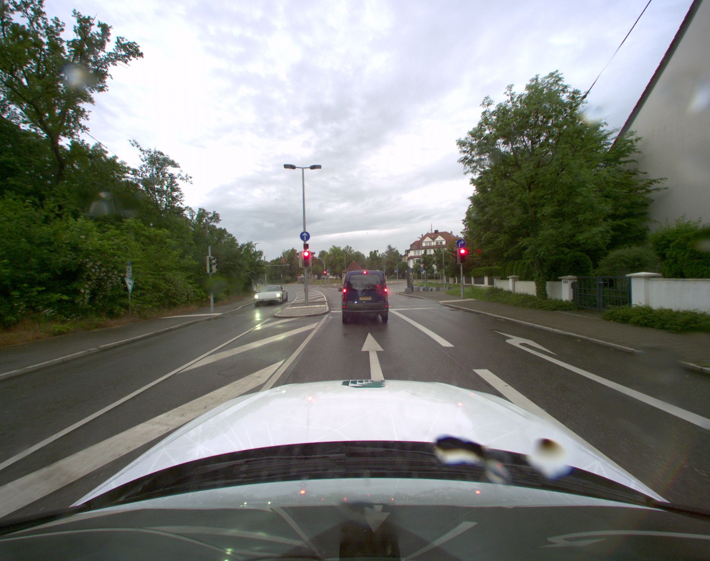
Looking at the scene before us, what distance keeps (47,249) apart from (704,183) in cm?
2789

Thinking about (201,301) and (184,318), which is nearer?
(184,318)

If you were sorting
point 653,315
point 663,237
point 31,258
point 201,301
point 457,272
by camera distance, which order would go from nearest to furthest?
point 653,315
point 31,258
point 663,237
point 201,301
point 457,272

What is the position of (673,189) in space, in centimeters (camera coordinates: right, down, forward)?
(1525, -428, 1292)

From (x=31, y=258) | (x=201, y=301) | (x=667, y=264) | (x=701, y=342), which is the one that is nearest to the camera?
(x=701, y=342)

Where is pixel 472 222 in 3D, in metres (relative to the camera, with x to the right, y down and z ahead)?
(7.60, -3.76, 17.92)

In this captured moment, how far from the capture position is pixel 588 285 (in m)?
9.67

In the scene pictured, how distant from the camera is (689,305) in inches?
263

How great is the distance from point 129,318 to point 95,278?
283 centimetres

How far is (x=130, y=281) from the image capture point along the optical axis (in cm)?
1289

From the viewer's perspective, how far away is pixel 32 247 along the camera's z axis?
8932 millimetres

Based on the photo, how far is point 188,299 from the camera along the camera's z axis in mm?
18028

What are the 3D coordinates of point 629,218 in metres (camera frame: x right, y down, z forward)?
(13.18, -2.93, 13.01)

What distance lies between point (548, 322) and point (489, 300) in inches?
279

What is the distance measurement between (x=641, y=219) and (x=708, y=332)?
10.7 meters

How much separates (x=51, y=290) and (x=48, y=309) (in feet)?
2.38

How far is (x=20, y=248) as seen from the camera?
8754mm

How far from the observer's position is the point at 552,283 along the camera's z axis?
11.4 meters

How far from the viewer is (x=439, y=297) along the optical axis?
1882 centimetres

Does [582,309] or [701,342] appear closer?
[701,342]

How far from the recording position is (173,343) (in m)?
7.41

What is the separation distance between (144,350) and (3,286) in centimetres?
698
